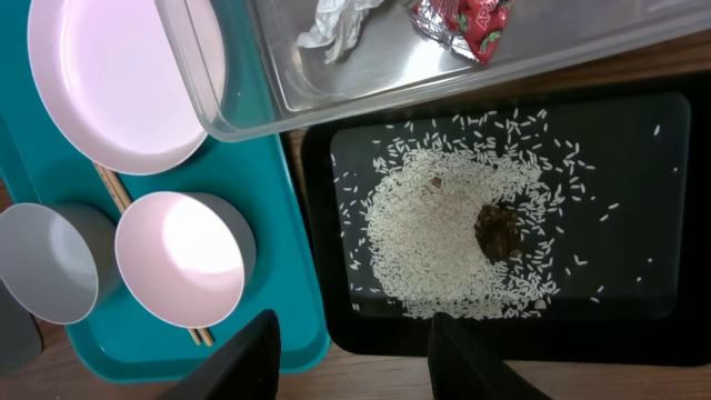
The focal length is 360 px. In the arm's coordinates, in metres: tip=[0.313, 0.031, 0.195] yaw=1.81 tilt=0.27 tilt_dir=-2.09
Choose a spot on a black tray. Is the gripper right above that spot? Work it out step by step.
Black tray: pixel (662, 340)
Where the gripper would land: (403, 182)
Offset right in the image ≈ 0.191 m
Offset up in the image ≈ -0.103 m
Image right, in the arm's axes = (cos(yaw), sin(yaw)) = (cos(1.81), sin(1.81)) = (-0.237, 0.972)
Image up, in the arm's axes = (-sin(yaw), cos(yaw)) = (-0.972, -0.237)
Move = offset right × image right + offset up × image up = 0.191 × (-0.237, 0.972) + (-0.103) × (-0.972, -0.237) = (0.055, 0.210) m
Target = tip + move = (0.313, 0.031) + (0.055, 0.210) = (0.368, 0.241) m
Length of the move = √(0.055² + 0.210²) = 0.217 m
Lined up (within 0.02 m)? 0.217 ≥ 0.02, so no
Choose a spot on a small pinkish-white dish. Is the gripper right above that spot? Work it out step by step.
Small pinkish-white dish: pixel (186, 249)
Where the gripper would land: (403, 182)
Offset right in the image ≈ -0.200 m
Offset up in the image ≈ -0.072 m
Image right, in the arm's axes = (cos(yaw), sin(yaw)) = (cos(1.81), sin(1.81)) = (-0.237, 0.972)
Image up, in the arm's axes = (-sin(yaw), cos(yaw)) = (-0.972, -0.237)
Move = offset right × image right + offset up × image up = -0.200 × (-0.237, 0.972) + (-0.072) × (-0.972, -0.237) = (0.117, -0.177) m
Target = tip + move = (0.313, 0.031) + (0.117, -0.177) = (0.430, -0.146) m
Length of the move = √(0.117² + (-0.177)²) = 0.212 m
Lined up (within 0.02 m)? 0.212 ≥ 0.02, so no
